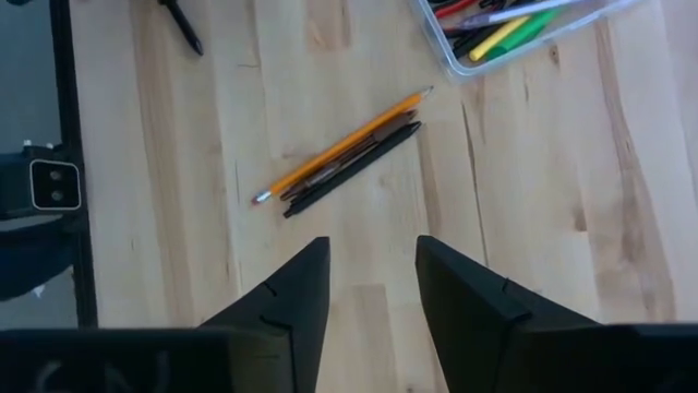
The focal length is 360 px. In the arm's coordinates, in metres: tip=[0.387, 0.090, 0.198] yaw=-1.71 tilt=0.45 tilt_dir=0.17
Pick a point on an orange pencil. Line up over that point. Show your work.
Orange pencil: at (340, 146)
Spot straight below the gripper: (393, 232)
Error right in the image ≈ -0.046 m
Error up in the image ≈ 0.076 m
Image right, in the arm's axes = (cos(yaw), sin(yaw)) = (cos(-1.71), sin(-1.71)) = (-0.139, -0.990)
Image up, in the arm's axes = (-sin(yaw), cos(yaw)) = (0.990, -0.139)
Move = error right * image right + error up * image up = -0.046 * (-0.139, -0.990) + 0.076 * (0.990, -0.139) = (0.082, 0.035) m
Goal = tip + move = (0.387, 0.090) + (0.082, 0.035) = (0.469, 0.125) m
Length of the move = sqrt(0.082^2 + 0.035^2) = 0.089 m
Lined up already (within 0.02 m)? 0.089 >= 0.02, so no
